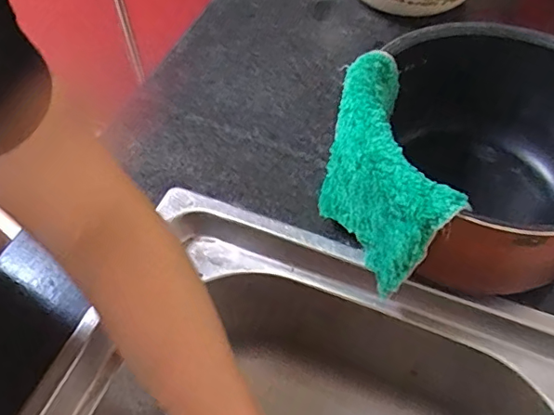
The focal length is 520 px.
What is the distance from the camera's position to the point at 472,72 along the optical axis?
446 millimetres

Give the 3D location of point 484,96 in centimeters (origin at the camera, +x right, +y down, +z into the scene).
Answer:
(18.4, -9.9, 45.5)

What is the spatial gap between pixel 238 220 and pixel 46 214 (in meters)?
0.171

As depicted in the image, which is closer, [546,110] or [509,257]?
[509,257]

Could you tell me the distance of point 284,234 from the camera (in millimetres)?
432

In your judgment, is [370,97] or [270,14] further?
[270,14]

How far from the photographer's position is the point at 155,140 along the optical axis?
0.497 meters

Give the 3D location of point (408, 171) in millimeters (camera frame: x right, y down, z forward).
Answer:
(81, -23, 319)

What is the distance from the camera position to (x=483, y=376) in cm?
41.4

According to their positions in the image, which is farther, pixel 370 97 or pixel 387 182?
pixel 370 97

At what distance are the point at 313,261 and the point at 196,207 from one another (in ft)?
0.359

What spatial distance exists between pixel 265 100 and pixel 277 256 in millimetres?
174

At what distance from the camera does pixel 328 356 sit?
51.1cm

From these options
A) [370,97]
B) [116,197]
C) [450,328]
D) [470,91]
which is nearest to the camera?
[116,197]

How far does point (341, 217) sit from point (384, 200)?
65 mm

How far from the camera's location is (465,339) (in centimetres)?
40.7

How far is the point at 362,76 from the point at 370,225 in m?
0.107

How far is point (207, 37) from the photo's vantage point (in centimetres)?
57.9

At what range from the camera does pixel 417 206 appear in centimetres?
31.3

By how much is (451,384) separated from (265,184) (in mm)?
234

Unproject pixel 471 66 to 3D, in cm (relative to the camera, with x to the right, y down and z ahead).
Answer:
(16.9, -12.3, 44.3)

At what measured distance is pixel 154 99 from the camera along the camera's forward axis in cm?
52.9

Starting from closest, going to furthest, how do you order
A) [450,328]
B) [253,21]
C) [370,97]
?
[370,97] < [450,328] < [253,21]
